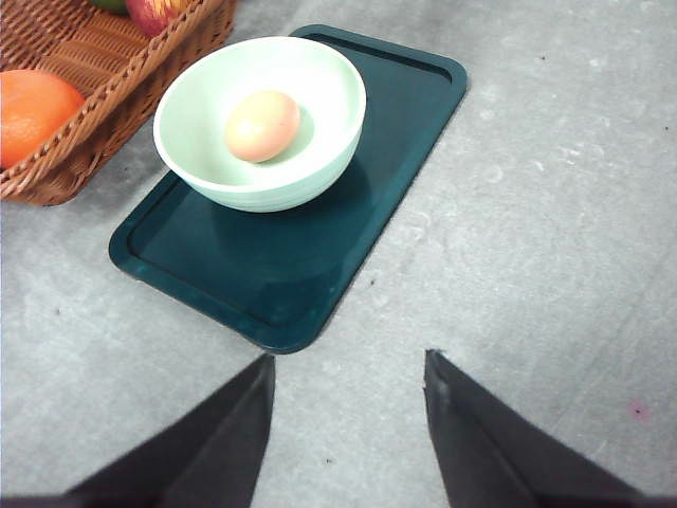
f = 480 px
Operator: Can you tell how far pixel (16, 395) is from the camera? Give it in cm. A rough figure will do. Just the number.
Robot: 29
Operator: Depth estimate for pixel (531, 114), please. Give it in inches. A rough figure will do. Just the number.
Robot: 14
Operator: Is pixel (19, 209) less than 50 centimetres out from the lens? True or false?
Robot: True
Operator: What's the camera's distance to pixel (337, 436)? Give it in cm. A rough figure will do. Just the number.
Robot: 26
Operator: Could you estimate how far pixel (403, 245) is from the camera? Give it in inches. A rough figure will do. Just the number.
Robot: 12
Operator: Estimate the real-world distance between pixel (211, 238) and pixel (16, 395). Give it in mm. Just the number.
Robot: 147
